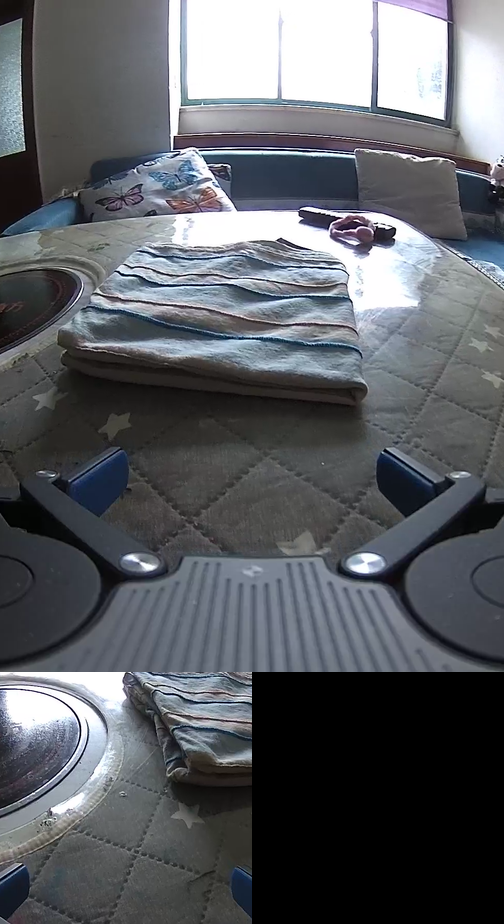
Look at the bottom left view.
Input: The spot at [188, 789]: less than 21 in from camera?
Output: Yep.
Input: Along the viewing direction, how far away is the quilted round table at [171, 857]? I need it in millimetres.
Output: 198
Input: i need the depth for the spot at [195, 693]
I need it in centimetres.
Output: 31.7
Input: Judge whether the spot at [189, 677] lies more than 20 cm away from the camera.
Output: Yep.
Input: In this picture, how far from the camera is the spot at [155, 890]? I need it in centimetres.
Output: 17.9
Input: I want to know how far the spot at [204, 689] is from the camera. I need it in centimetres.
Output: 32.5
